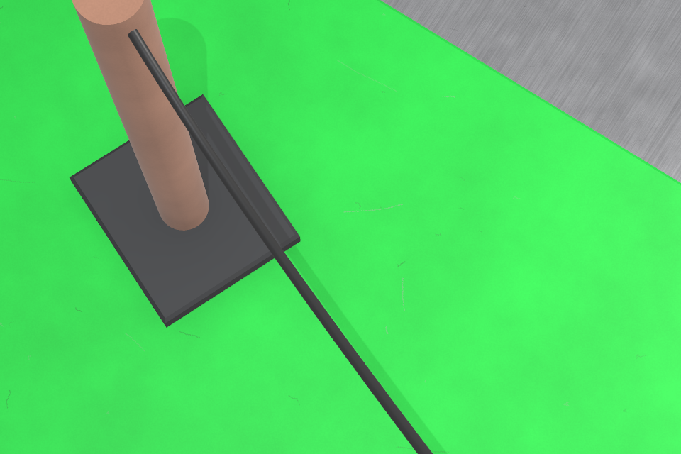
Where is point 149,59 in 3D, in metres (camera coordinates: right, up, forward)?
(-0.073, 0.064, 0.622)

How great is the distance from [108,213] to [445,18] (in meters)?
0.969

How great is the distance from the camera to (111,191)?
0.910 meters

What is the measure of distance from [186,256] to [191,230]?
15 millimetres

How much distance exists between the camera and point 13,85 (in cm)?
94.1

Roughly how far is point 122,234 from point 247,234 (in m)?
0.069

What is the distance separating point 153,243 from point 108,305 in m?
0.043

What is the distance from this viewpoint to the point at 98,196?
90.9cm

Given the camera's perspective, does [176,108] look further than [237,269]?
No

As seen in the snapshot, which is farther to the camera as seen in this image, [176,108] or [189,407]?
[189,407]

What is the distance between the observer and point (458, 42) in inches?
71.26

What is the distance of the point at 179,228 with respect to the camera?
900 millimetres

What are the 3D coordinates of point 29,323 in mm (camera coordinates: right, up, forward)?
(-173, -53, 906)

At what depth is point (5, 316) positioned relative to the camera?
907 millimetres

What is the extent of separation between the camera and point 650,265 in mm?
915

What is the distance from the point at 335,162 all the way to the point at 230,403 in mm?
150

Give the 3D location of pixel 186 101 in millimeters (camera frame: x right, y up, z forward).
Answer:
(-89, 73, 939)

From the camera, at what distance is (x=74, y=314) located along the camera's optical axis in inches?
35.74

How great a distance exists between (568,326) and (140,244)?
0.242 metres

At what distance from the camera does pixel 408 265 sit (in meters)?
0.915
